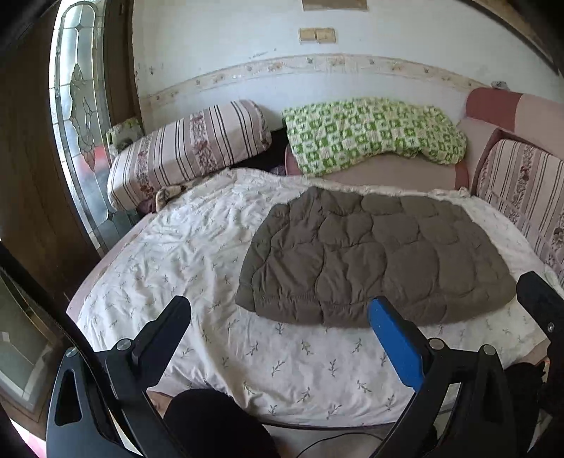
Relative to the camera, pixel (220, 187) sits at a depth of 80.7 cm.
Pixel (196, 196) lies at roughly 77.3 cm from the camera.
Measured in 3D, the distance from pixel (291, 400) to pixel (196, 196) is 73.7 cm.
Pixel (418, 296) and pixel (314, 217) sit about 22.7 cm from each other.
